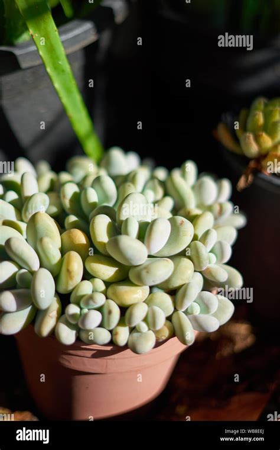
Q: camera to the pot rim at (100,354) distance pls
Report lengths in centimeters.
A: about 50.0 cm
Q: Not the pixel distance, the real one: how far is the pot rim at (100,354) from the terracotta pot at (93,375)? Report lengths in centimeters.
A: about 2.8 cm
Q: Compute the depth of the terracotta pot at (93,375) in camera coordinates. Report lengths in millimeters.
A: about 522 mm
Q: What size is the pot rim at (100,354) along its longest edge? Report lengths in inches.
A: about 4.2 in
